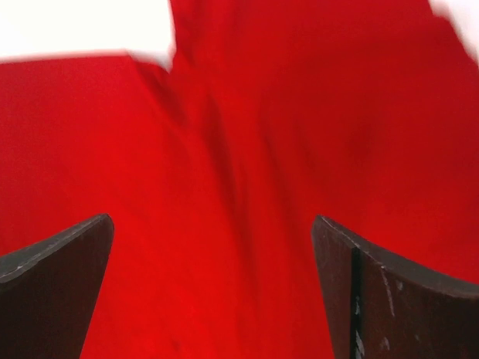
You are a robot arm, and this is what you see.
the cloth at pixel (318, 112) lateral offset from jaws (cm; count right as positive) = 7.4
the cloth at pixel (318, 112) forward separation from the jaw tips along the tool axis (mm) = 104
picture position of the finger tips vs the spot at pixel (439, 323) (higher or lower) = higher
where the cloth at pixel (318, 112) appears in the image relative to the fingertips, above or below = above
